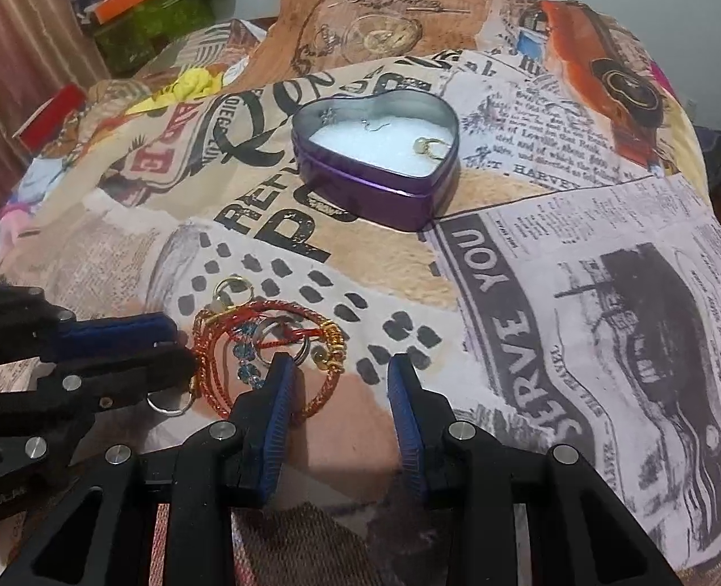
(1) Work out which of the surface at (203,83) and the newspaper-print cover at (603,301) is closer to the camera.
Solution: the newspaper-print cover at (603,301)
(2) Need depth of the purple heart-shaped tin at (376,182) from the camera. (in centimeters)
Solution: 16.3 cm
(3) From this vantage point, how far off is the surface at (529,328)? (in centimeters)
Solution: 13.6 cm
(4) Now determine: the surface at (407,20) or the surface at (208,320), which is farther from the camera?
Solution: the surface at (407,20)
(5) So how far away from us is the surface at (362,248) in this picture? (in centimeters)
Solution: 17.3 cm
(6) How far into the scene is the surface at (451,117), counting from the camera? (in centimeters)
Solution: 19.0 cm
